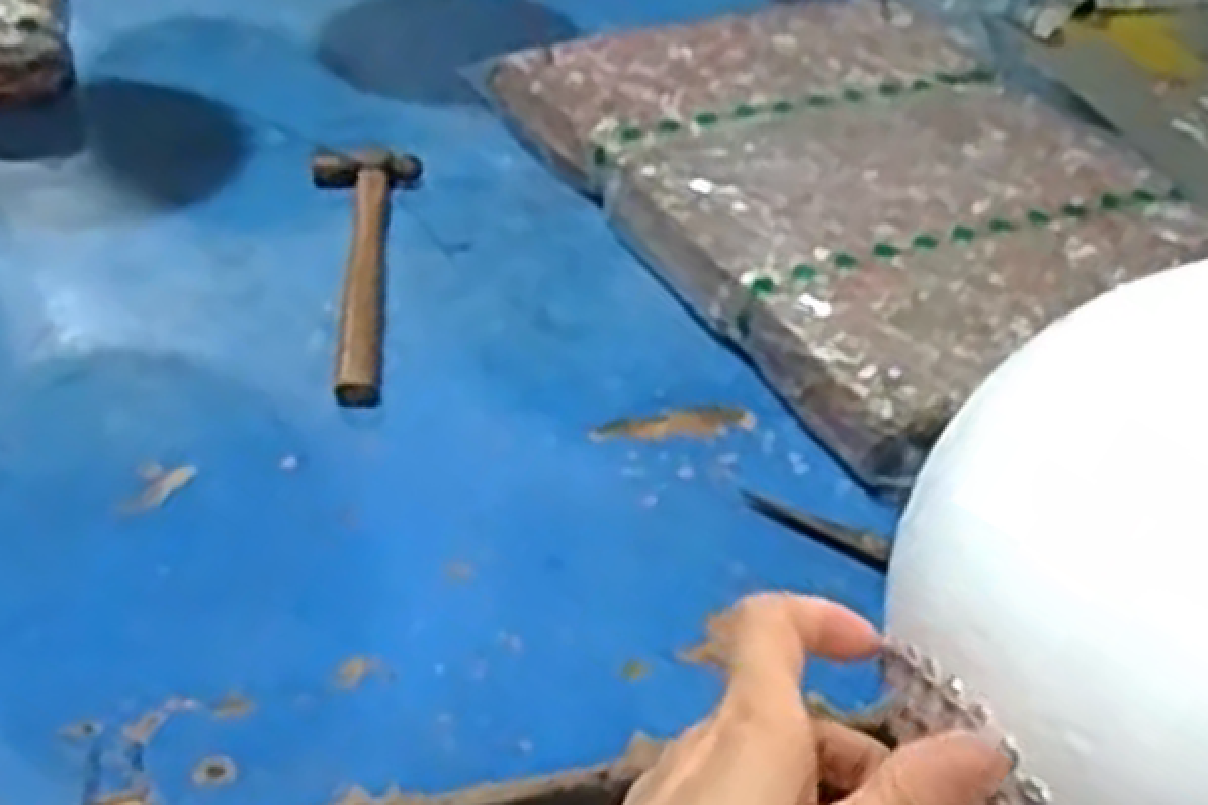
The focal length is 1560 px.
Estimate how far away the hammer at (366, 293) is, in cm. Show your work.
Opposite edges: (358, 149), (378, 404)
True span across the view ≈ 16.7 cm
Apparent span = √((378 - 358)² + (404 - 149)²) = 256 px
Depth = focal length · true span / apparent span = 1560 · 16.7 / 256 = 101.8 cm
